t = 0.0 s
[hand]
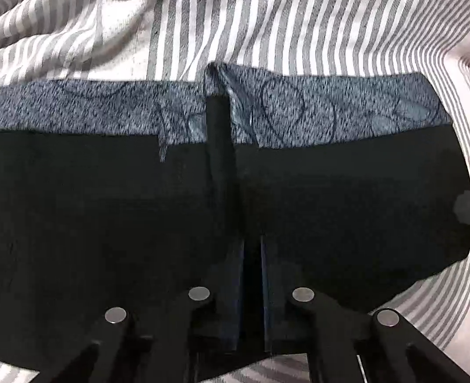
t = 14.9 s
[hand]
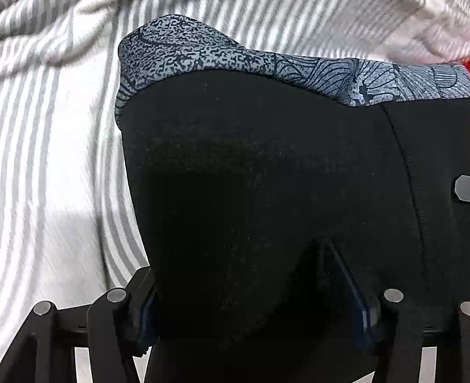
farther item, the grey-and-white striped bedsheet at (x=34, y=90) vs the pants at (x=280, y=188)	The grey-and-white striped bedsheet
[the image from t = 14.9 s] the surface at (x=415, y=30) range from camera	0.270 m
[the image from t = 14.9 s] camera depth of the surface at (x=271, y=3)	0.217 m
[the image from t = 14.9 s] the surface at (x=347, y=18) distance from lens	0.245 m
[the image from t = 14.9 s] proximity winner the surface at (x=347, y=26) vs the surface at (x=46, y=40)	The surface at (x=46, y=40)
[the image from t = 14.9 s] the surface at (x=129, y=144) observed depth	0.111 m
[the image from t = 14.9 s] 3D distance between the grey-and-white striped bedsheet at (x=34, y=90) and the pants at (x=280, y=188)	0.238 m
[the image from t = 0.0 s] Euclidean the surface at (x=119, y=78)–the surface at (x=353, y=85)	0.190 m
